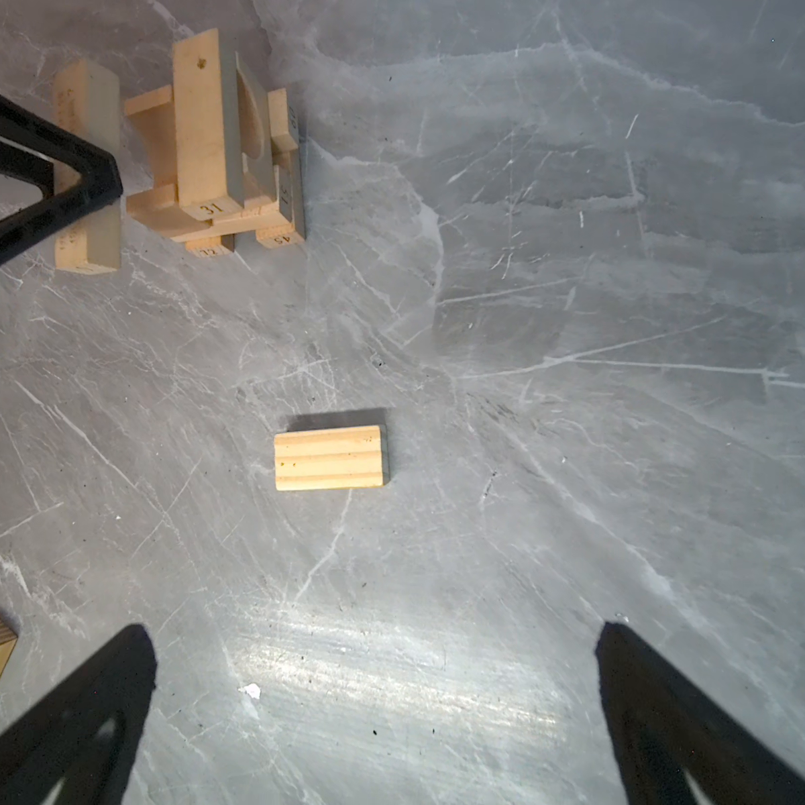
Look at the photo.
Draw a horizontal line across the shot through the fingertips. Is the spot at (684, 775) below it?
Yes.
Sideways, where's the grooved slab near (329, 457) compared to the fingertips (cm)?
The left/right displacement of the grooved slab near (329, 457) relative to the tool tip is 2.0 centimeters left.
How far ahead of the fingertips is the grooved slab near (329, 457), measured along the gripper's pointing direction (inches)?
The forward offset of the grooved slab near (329, 457) from the gripper's fingertips along the tool axis is 5.3 inches.
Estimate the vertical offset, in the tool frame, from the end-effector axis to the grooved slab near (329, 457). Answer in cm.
The TCP, moving up or down in the end effector's frame to center on the grooved slab near (329, 457), needs to go 4.8 centimeters down.
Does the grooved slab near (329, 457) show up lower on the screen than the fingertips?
No.
